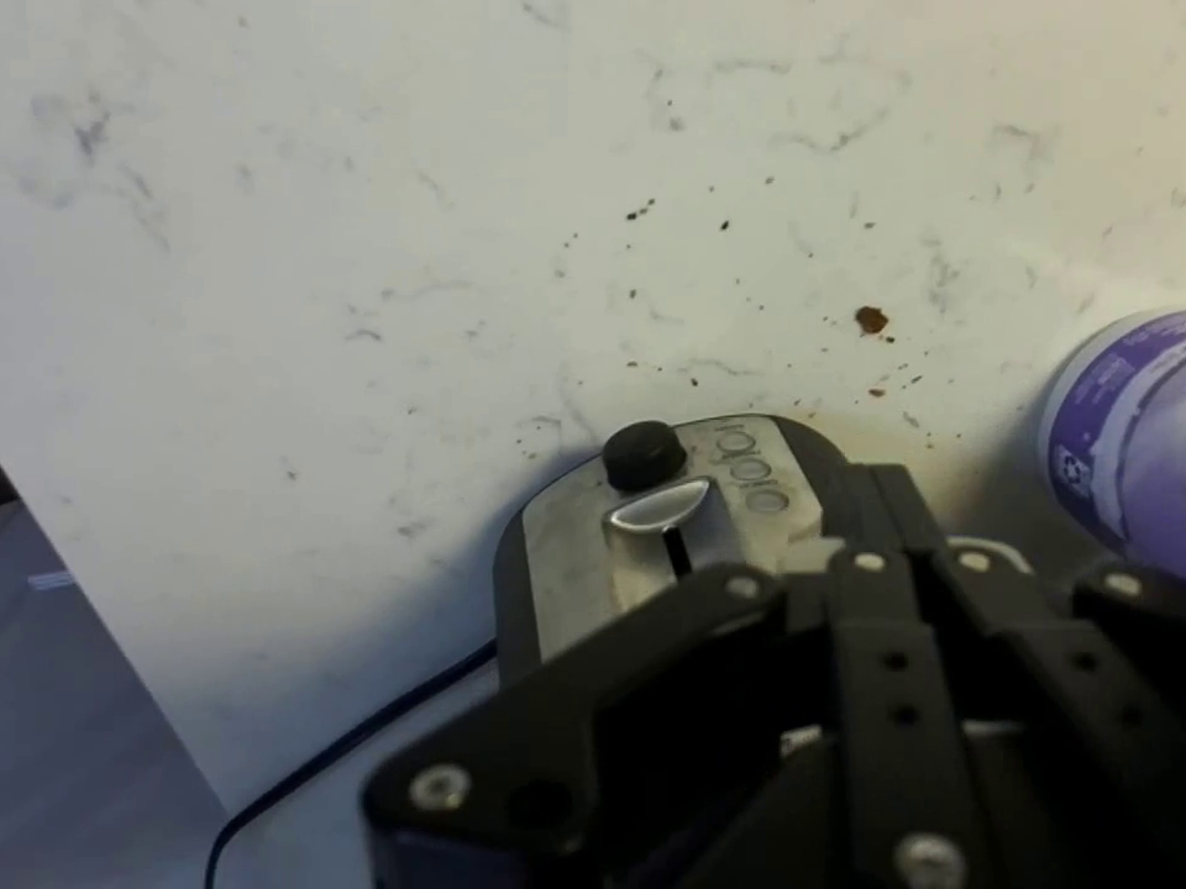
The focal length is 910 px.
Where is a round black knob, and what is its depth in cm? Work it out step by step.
Location: (643, 452)
Endpoints: (606, 471), (679, 439)
Size in the image = sqrt((679 - 606)^2 + (471 - 439)^2) = 80 px
Physical size ≈ 2.7 cm
Depth = focal length * physical size / size in the image = 910 * 2.7 / 80 = 30.7 cm
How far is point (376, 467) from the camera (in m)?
0.338
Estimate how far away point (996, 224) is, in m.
0.354
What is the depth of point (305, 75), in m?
0.276
